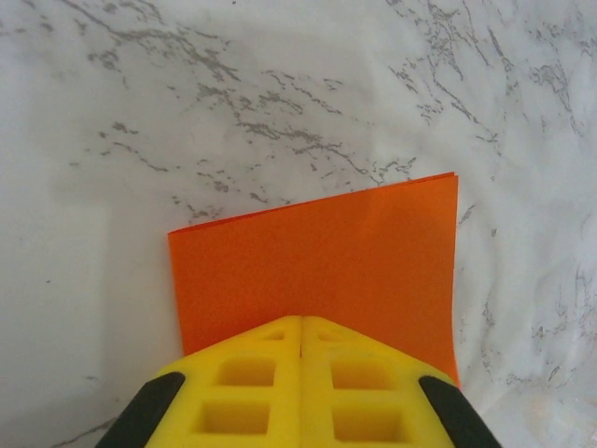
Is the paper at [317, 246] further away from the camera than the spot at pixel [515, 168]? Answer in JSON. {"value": false}
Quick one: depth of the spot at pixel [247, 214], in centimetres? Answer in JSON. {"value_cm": 8.1}
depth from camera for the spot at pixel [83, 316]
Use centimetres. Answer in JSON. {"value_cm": 6.5}
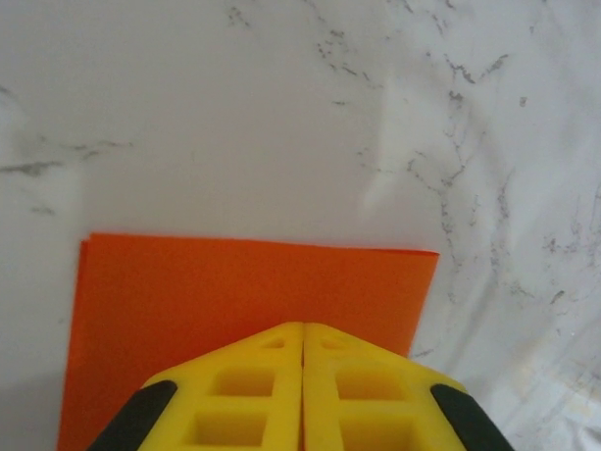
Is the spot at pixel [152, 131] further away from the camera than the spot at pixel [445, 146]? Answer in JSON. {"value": false}
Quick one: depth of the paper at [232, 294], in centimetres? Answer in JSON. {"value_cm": 8.2}
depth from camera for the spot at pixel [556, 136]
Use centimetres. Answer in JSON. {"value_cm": 15.3}
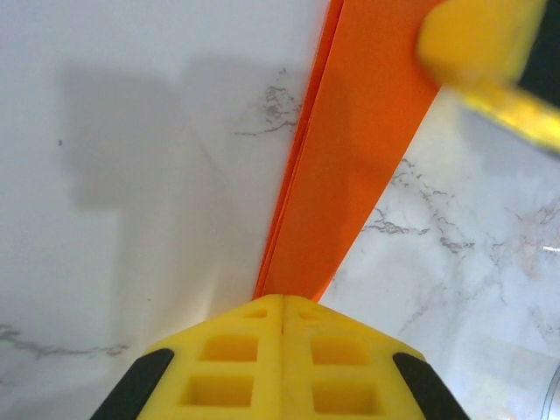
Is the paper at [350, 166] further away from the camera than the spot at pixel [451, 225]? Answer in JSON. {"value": false}
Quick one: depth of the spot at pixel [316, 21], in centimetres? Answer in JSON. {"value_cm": 9.5}
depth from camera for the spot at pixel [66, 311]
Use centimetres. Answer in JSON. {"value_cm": 6.6}
